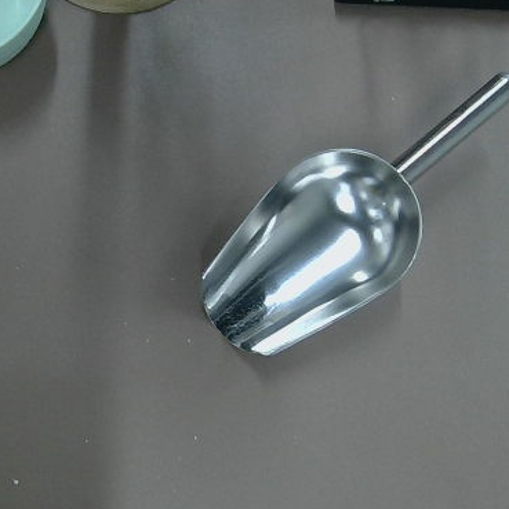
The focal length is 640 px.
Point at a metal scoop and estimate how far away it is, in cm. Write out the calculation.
Pixel: (328, 239)
Edge pixels: (334, 150), (406, 271)
Size in pixels = √((406 - 334)² + (271 - 150)²) = 141 px
Actual size ≈ 8.9 cm
Depth = focal length × actual size / size in pixels = 640 × 8.9 / 141 = 40.4 cm
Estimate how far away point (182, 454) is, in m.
0.412
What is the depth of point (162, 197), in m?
0.442
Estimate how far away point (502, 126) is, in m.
0.452
